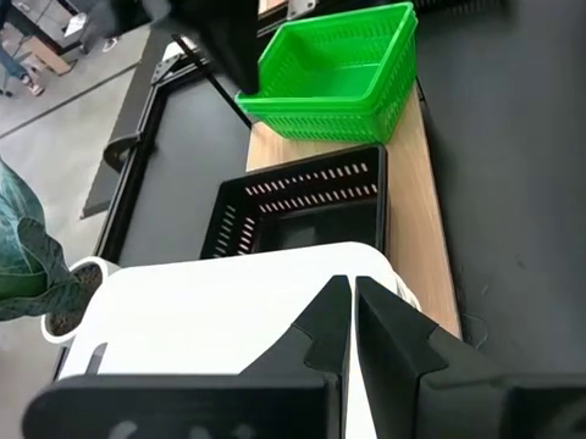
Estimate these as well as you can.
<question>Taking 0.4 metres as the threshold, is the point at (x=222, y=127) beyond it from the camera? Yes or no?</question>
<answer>Yes.</answer>
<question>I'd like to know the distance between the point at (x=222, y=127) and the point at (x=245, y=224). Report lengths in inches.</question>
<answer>10.0 inches.</answer>
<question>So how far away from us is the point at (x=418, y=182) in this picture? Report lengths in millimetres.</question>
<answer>325 millimetres.</answer>
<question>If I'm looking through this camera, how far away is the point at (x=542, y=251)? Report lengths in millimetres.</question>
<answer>289 millimetres.</answer>
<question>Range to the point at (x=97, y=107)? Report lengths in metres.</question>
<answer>2.983 metres.</answer>
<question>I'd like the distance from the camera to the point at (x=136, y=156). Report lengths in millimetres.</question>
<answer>648 millimetres.</answer>
